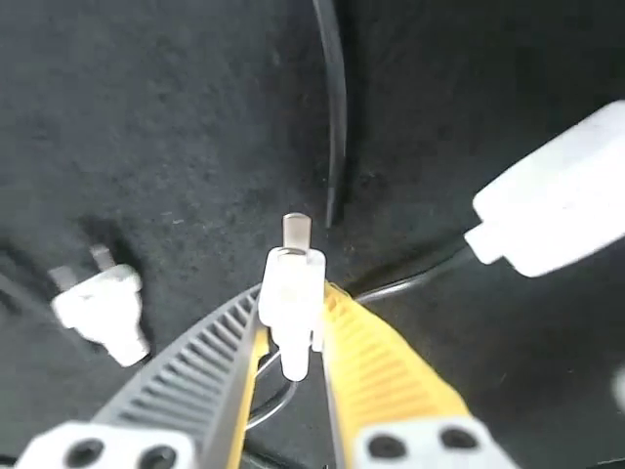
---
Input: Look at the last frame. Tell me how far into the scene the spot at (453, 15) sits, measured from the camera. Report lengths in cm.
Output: The camera is 11.4 cm from the spot at (453, 15).
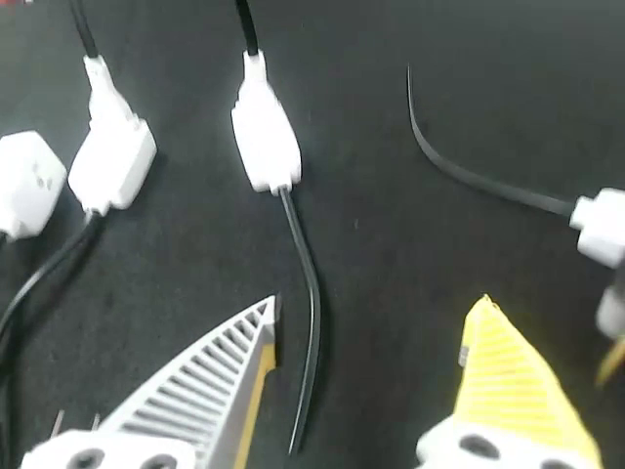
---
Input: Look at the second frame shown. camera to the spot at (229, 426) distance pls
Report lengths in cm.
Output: About 8.4 cm.
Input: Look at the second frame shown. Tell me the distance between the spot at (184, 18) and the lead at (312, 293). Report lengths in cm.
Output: About 24.9 cm.
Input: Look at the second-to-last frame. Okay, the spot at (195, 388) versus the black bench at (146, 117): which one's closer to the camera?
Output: Should be the spot at (195, 388).
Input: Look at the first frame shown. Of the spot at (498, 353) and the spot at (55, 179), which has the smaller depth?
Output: It looks like the spot at (55, 179) is nearer.
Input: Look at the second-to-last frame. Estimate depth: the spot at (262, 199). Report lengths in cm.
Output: Close to 14.2 cm.
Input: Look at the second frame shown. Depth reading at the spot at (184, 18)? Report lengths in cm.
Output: I'd estimate 33.7 cm.
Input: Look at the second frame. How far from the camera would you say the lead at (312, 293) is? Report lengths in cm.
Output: It's about 20.3 cm away.
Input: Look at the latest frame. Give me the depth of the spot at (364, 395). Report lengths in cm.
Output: About 18.0 cm from the camera.
